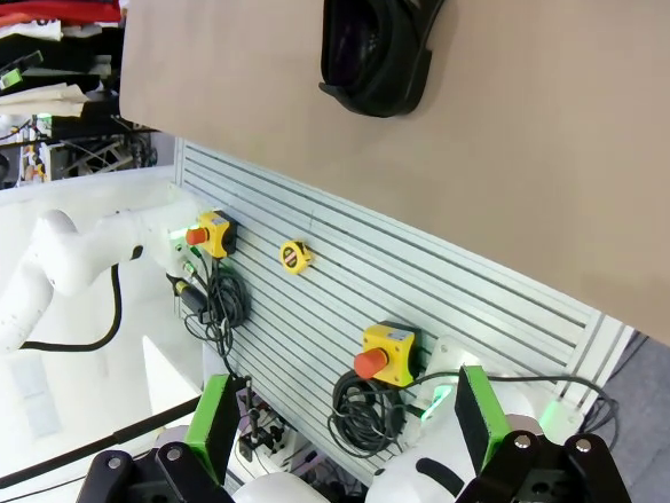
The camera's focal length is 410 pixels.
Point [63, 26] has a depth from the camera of 50 inches.
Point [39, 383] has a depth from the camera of 61 inches.
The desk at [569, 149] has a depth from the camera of 12 inches.
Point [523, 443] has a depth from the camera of 4 inches.
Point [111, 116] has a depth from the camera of 95 inches.
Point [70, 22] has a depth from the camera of 50 inches.
